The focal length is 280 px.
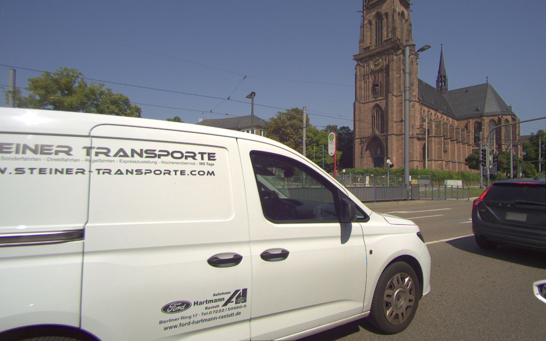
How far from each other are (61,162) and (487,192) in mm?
6501

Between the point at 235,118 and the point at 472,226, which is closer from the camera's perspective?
the point at 235,118

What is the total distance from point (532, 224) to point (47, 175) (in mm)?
6423

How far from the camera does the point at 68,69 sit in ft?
4.87

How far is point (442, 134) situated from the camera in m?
73.3

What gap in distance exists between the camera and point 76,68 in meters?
1.50

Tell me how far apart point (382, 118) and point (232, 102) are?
242 ft

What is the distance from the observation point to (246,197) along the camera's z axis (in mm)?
3106

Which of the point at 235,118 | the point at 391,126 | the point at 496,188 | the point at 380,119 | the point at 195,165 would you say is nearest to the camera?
the point at 195,165

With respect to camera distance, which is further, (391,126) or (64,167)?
(391,126)

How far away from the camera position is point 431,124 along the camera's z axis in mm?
70685

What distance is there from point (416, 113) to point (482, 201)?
252 ft

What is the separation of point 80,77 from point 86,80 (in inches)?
1.1

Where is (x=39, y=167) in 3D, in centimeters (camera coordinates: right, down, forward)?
(-119, -3, 142)

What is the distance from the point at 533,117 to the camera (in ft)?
62.5

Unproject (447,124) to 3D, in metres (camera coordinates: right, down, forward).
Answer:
(47.48, -12.83, 77.08)

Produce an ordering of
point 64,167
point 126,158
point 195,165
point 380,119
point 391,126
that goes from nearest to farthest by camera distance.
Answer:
point 64,167 < point 126,158 < point 195,165 < point 391,126 < point 380,119

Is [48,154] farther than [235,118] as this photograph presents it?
No

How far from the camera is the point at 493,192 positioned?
17.4ft

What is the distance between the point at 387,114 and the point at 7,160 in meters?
72.4

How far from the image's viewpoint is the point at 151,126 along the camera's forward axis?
5.66ft

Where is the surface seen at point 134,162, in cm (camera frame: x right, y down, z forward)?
(-80, -5, 161)

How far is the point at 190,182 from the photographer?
5.58 feet
